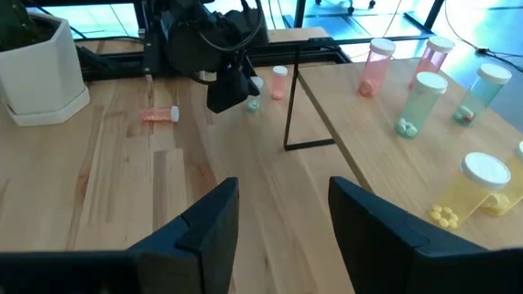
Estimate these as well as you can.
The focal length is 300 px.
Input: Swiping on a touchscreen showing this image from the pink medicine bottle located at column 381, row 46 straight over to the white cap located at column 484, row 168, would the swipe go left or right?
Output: Right.
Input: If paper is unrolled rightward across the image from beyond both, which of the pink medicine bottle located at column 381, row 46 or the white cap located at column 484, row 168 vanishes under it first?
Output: The pink medicine bottle.
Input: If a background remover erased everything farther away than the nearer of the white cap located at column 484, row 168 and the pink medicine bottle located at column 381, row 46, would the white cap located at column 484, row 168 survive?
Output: Yes.
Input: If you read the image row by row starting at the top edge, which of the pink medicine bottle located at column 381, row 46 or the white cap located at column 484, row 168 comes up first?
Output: The pink medicine bottle.
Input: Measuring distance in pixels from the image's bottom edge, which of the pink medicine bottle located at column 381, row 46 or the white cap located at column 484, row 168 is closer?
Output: The white cap.
